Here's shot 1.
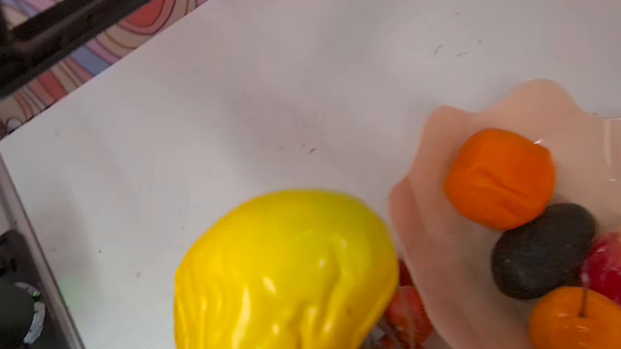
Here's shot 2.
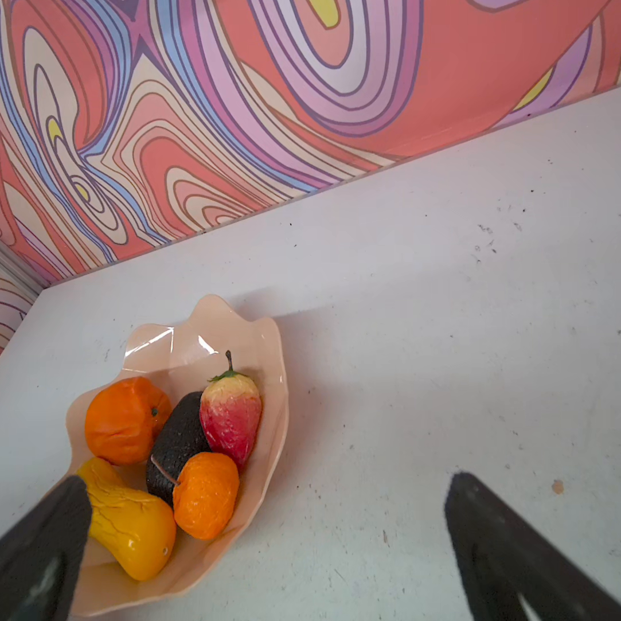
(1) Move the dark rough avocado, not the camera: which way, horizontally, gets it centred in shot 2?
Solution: Right.
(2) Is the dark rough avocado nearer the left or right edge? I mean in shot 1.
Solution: Right.
